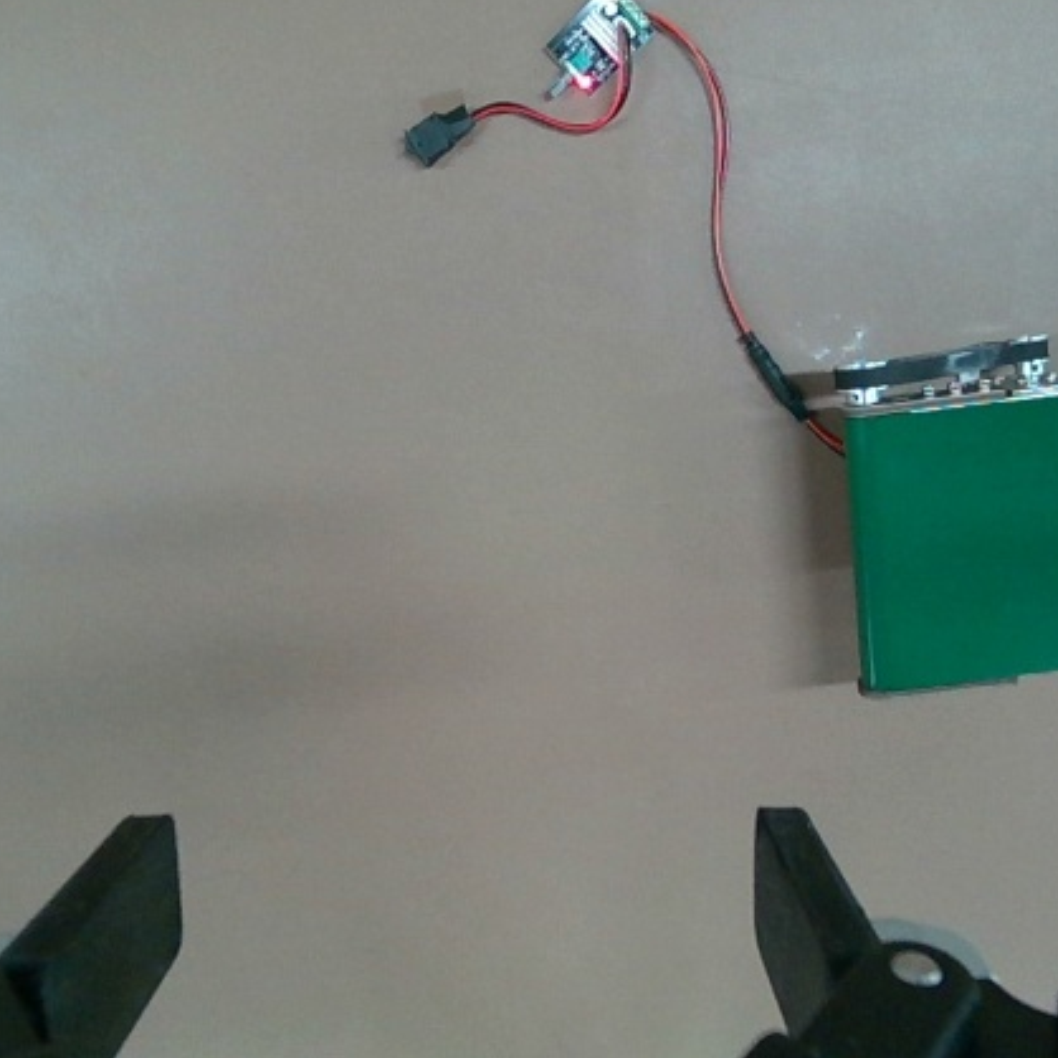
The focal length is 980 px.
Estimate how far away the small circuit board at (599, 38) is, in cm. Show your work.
Real size ≈ 6.4 cm
Endpoints: (547, 91), (635, 3)
Apparent size = √((635 - 547)² + (91 - 3)²) = 124 px
Depth = focal length · real size / apparent size = 980 · 6.4 / 124 = 50.6 cm
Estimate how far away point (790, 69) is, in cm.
53.4
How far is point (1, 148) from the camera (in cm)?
54.0
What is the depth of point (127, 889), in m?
0.131
